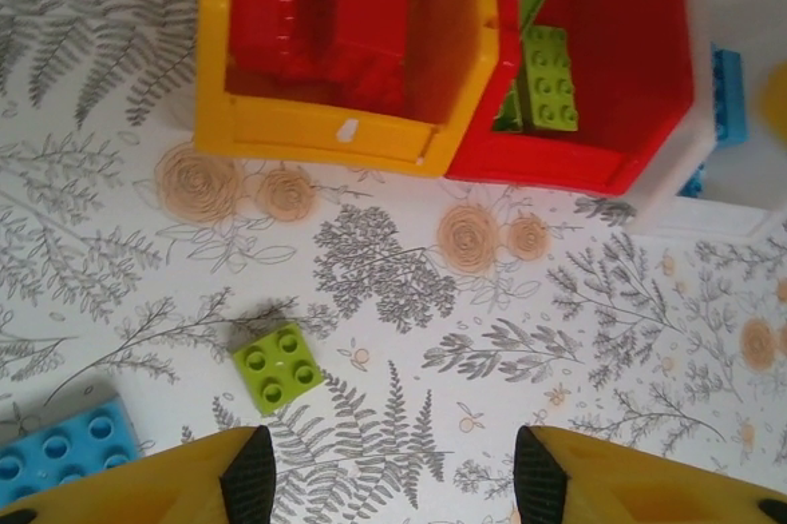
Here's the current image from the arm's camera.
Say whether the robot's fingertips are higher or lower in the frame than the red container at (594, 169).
lower
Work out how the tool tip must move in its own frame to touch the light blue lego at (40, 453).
left: 132 mm, then down: 80 mm, then forward: 74 mm
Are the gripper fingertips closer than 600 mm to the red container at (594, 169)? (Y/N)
Y
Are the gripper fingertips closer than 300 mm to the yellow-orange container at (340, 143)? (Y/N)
Y
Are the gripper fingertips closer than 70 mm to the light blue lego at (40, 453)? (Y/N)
N
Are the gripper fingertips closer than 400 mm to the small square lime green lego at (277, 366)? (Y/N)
Y
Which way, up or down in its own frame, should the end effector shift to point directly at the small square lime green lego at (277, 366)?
down
